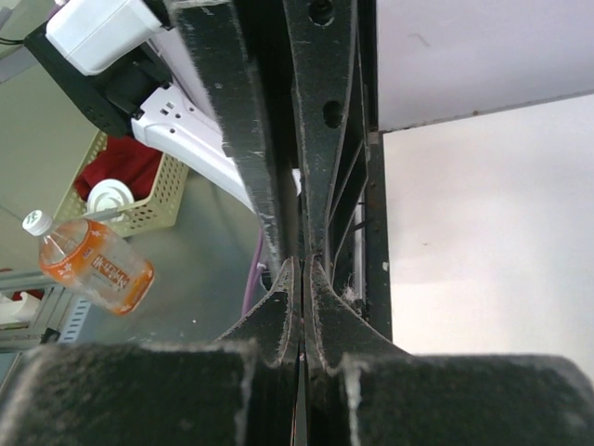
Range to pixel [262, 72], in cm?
Approximately 13.7 cm.

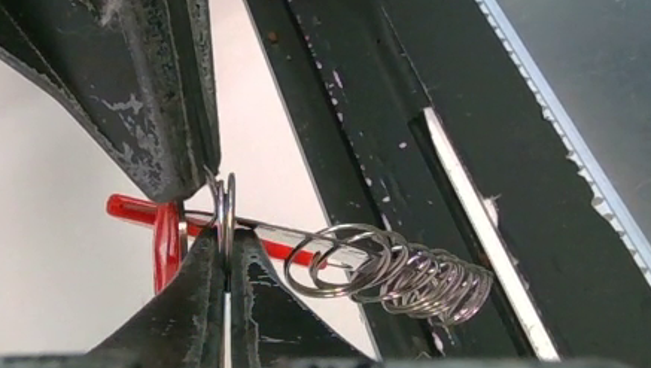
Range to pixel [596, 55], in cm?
Approximately 42.0 cm.

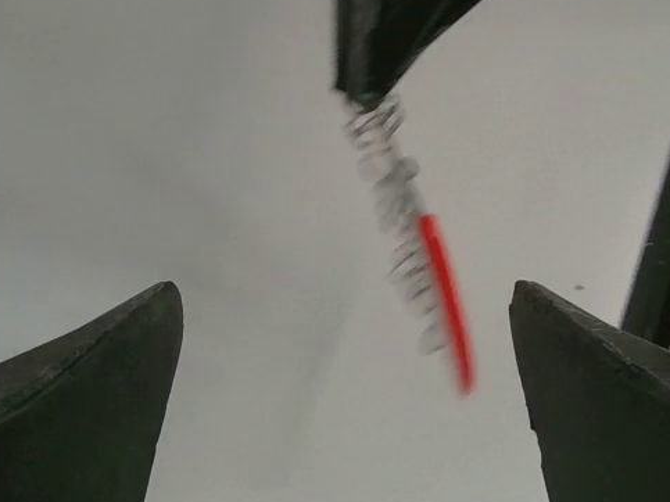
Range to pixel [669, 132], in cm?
Approximately 43.4 cm.

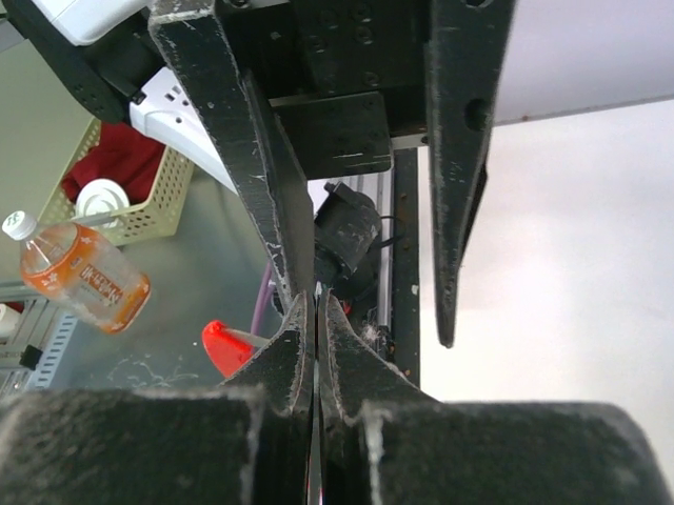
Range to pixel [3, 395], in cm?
Approximately 61.4 cm.

